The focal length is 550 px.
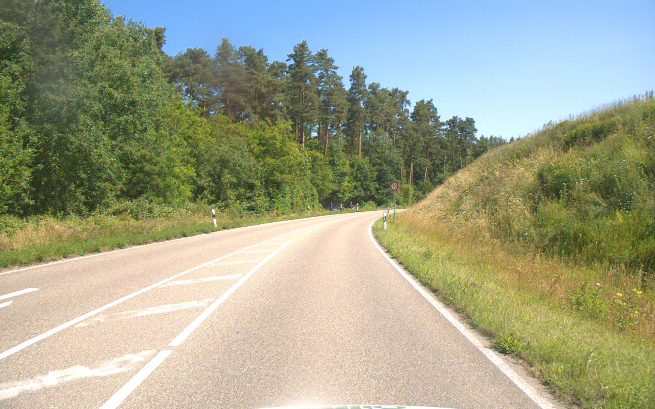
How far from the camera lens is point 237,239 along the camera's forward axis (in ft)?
72.1

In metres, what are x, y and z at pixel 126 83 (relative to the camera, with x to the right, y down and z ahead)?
(-11.64, -6.33, 31.10)

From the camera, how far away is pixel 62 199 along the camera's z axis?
26956 mm

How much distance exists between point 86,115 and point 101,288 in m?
17.5

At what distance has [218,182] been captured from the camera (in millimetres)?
47136

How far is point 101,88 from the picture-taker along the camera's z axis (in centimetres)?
2825

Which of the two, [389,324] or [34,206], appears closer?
[389,324]

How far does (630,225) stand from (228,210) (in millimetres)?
34524

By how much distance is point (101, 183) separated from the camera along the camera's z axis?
30.4 metres

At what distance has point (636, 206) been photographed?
16.9 m

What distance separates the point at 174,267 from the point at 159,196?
2503 cm

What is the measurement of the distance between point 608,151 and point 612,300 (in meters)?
11.6

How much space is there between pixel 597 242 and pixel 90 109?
23291 millimetres

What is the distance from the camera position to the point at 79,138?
24.6m

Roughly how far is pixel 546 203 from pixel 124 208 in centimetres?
2186

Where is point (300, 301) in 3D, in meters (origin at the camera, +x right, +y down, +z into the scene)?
(-0.51, 1.49, 8.57)

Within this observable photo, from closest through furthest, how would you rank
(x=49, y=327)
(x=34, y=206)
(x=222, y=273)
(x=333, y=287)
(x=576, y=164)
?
(x=49, y=327)
(x=333, y=287)
(x=222, y=273)
(x=576, y=164)
(x=34, y=206)

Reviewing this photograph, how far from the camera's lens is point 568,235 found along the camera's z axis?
698 inches

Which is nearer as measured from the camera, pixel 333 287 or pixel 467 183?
pixel 333 287

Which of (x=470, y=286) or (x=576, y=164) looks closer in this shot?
(x=470, y=286)

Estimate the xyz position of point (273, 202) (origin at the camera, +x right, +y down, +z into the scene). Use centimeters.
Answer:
(-599, 11, 5532)

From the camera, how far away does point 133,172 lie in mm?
40438

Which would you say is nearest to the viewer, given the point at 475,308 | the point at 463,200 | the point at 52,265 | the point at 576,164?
the point at 475,308
